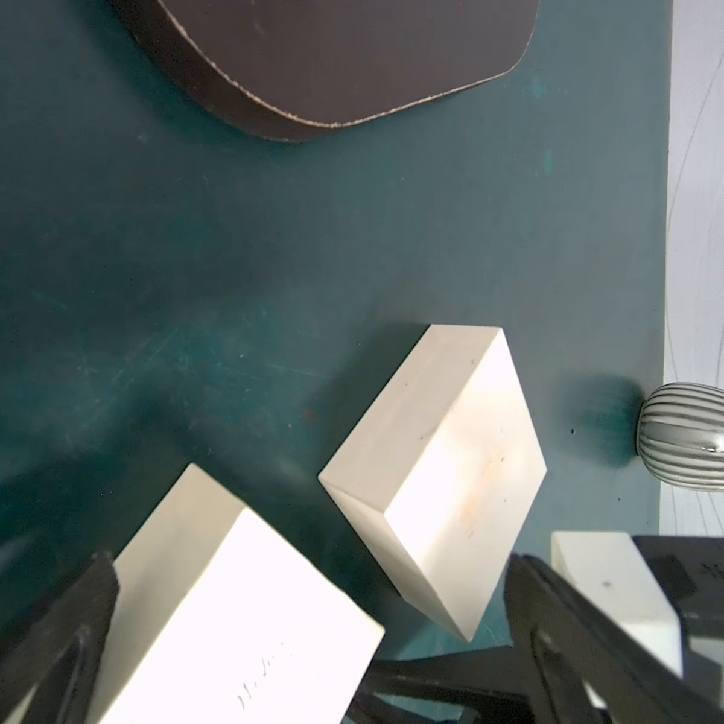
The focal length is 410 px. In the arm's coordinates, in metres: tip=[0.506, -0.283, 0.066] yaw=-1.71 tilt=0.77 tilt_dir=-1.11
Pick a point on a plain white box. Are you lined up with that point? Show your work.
Plain white box: pixel (430, 478)
Where the gripper would land if it went straight down: (279, 554)
Error right in the image ≈ 0.064 m
Error up in the image ≈ 0.005 m
Image right, in the arm's axes = (cos(yaw), sin(yaw)) = (cos(-1.71), sin(-1.71)) = (-0.139, -0.990)
Image up, in the arm's axes = (-sin(yaw), cos(yaw)) = (0.990, -0.139)
Move = error right × image right + error up × image up = 0.064 × (-0.139, -0.990) + 0.005 × (0.990, -0.139) = (-0.004, -0.064) m
Target = tip + move = (0.506, -0.283) + (-0.004, -0.064) = (0.502, -0.347) m
Distance to move = √((-0.004)² + (-0.064)²) = 0.064 m
Lined up (within 0.02 m)? 0.064 ≥ 0.02, so no
